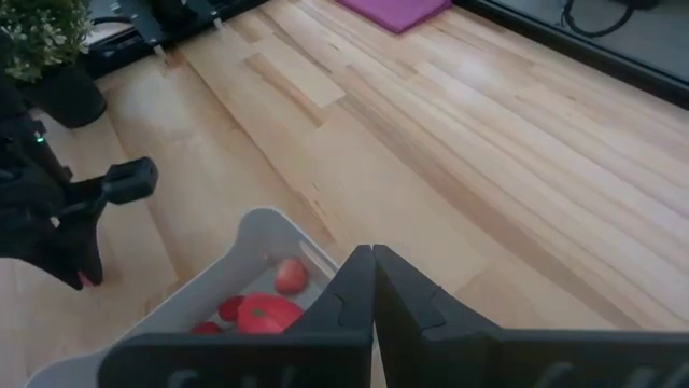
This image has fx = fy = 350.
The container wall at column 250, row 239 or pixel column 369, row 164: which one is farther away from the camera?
pixel column 369, row 164

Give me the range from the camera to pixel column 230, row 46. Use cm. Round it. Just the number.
55

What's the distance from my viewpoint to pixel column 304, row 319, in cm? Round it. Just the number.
6

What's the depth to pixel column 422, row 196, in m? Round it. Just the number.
0.35

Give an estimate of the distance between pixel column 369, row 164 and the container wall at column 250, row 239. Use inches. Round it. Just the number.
6

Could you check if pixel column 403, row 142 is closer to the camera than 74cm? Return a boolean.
true

